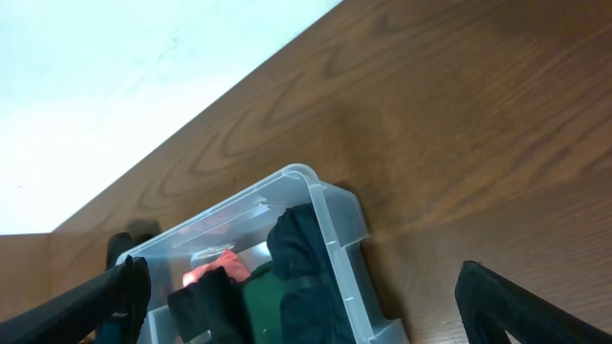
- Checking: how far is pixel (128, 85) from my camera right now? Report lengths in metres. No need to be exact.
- 0.51 m
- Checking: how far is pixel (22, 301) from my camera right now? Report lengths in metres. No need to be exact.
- 0.85 m
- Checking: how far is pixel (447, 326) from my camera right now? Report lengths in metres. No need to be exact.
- 0.34 m
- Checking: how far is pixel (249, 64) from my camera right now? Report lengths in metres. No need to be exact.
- 0.54 m
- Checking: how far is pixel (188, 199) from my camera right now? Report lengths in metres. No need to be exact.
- 0.62 m
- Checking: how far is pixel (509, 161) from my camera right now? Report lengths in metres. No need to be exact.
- 0.33 m
